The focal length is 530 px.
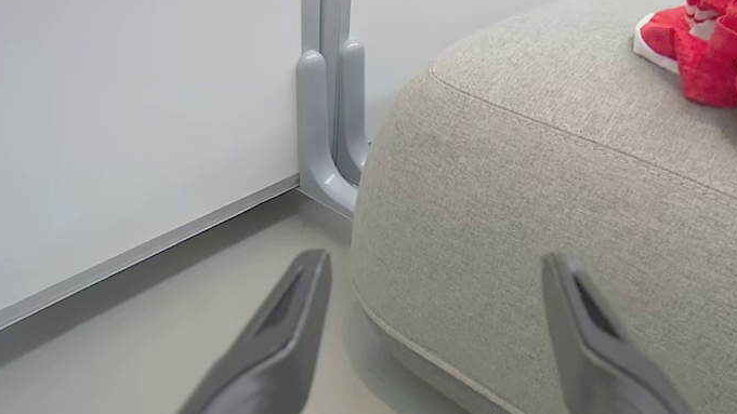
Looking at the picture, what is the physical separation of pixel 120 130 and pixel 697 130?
17.95 inches

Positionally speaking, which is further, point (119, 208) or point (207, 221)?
point (207, 221)

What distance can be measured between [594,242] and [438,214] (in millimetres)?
106

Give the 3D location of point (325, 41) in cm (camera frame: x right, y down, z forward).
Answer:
(-4.8, -19.4, 63.8)

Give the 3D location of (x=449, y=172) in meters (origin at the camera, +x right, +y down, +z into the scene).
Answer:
(0.055, -0.023, 0.351)

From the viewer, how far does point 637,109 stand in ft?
1.01

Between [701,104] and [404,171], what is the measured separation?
0.640ft

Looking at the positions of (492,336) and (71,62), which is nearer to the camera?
(492,336)

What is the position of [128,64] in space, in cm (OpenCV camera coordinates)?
(-20.1, -12.0, 47.1)

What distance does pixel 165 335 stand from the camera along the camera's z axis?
564 mm

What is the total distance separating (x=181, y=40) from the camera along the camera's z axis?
1.636 ft

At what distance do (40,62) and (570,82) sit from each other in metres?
0.39

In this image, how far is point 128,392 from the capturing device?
1.651 feet

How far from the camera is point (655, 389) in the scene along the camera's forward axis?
6.9 centimetres

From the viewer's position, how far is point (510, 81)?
0.35m

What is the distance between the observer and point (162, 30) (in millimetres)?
482

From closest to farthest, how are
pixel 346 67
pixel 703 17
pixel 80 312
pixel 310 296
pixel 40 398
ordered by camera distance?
1. pixel 310 296
2. pixel 703 17
3. pixel 40 398
4. pixel 80 312
5. pixel 346 67

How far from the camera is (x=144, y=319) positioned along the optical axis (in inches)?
22.80

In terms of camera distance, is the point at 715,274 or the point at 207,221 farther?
the point at 207,221

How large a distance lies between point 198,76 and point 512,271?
36.2 cm

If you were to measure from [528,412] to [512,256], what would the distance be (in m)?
0.13

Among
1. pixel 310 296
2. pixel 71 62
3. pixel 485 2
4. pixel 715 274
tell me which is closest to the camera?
pixel 310 296

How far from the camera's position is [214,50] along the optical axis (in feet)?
1.74
